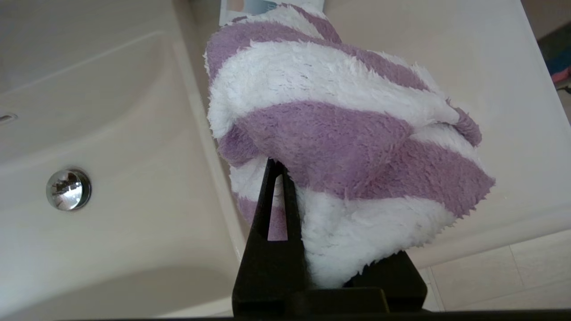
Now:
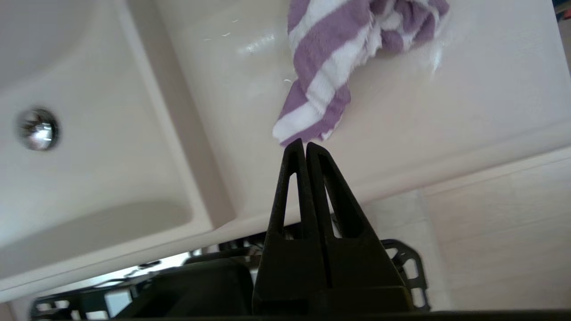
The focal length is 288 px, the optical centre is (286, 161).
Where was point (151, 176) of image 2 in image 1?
[185, 238]
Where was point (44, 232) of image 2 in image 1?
[56, 298]
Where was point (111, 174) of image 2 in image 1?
[142, 235]
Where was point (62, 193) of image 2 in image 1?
[84, 255]
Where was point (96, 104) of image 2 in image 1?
[136, 167]
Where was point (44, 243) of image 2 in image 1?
[54, 311]
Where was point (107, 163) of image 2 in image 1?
[138, 224]
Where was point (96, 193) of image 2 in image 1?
[121, 255]
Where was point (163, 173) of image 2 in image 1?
[200, 235]
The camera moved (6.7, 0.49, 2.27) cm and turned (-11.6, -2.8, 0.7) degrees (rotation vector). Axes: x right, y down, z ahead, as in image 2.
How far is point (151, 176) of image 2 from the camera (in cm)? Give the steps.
Same point in image 1: (185, 238)
Lens distortion: small
Without the rotation = (185, 238) rotated by (11.6, 2.8, -0.7) degrees = (204, 178)
Shift in x = 204 - 151 = 53 px
Pixels from centre = 204 - 286 = -82 px
Depth = (focal length * move right - pixels from centre * move ahead) / shift = (288 * 6.7 - (-82) * 2.27) / 53 = (1929.6 - (-186.14)) / 53 = 2115.74 / 53 = 39.9 cm
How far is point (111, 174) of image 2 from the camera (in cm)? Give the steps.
Same point in image 1: (142, 235)
Lens distortion: small
Without the rotation = (142, 235) rotated by (11.6, 2.8, -0.7) degrees = (164, 176)
Shift in x = 164 - 111 = 53 px
Pixels from centre = 164 - 286 = -122 px
Depth = (focal length * move right - pixels from centre * move ahead) / shift = (288 * 6.7 - (-122) * 2.27) / 53 = (1929.6 - (-276.94)) / 53 = 2206.54 / 53 = 41.6 cm
